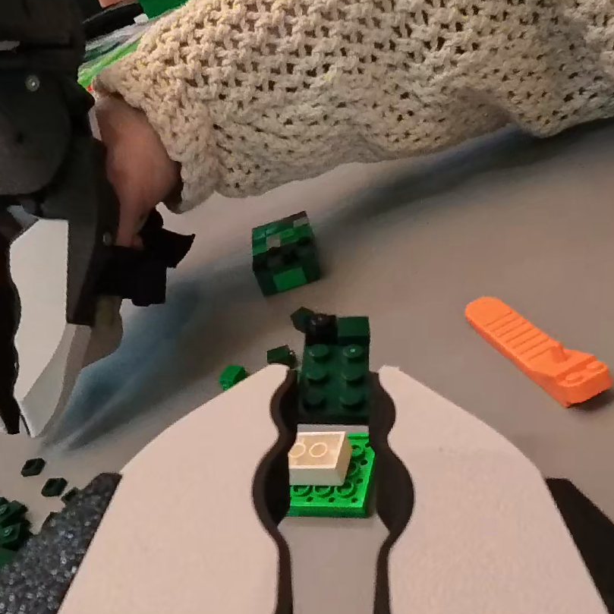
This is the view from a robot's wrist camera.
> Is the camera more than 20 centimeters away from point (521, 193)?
Yes
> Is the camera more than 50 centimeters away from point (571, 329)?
No
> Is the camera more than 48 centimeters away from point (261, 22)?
No
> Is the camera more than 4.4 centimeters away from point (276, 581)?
Yes
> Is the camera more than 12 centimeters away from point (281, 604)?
No
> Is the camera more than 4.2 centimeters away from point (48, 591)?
Yes
